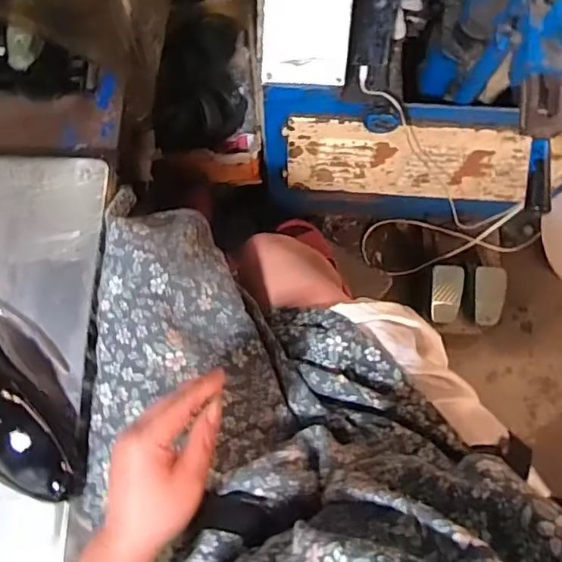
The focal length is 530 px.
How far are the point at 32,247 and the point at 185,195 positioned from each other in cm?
57.0

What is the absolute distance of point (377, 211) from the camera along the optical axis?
1463mm

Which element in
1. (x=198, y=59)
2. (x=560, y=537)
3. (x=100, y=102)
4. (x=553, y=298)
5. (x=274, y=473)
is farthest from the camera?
(x=553, y=298)

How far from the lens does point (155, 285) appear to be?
1.887 feet

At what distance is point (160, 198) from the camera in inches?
46.93

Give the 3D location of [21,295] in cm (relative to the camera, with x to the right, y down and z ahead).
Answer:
(-30.6, 1.7, 63.1)

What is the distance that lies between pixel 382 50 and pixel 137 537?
2.525ft

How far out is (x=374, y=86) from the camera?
2.864ft

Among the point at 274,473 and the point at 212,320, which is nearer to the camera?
the point at 274,473

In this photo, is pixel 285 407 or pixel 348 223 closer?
pixel 285 407

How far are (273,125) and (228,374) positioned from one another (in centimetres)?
50.8

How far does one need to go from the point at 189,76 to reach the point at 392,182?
1.526ft

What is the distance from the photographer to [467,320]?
1.327m

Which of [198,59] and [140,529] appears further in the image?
[198,59]

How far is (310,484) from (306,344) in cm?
18.1

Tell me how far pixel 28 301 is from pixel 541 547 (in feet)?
1.871

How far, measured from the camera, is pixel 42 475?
1.772ft

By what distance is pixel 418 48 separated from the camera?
40.26 inches

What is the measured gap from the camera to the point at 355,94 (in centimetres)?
87.2

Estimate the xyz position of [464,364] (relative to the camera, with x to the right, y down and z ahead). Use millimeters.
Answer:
(484, 221, 1410)

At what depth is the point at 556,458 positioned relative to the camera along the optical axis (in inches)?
53.75

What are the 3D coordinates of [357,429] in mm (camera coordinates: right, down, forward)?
(76, 146, 527)

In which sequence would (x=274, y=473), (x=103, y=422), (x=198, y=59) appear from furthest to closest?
(x=198, y=59)
(x=103, y=422)
(x=274, y=473)
